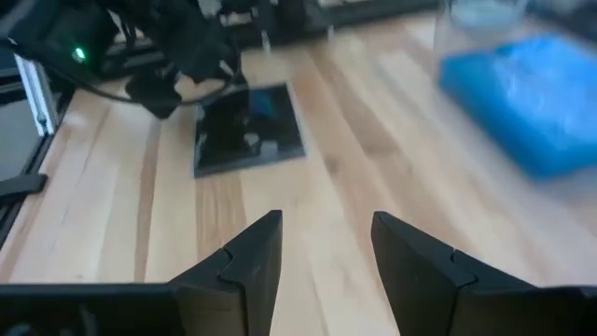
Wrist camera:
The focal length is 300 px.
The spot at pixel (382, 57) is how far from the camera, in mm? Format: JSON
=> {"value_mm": 439}
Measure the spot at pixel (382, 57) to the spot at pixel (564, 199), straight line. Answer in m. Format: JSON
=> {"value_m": 0.283}
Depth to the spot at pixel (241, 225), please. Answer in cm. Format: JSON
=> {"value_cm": 27.3}
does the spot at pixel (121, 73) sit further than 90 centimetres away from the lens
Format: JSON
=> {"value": false}
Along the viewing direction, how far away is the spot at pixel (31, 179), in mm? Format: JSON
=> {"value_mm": 330}
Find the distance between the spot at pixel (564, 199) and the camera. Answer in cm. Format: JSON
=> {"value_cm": 25.8}
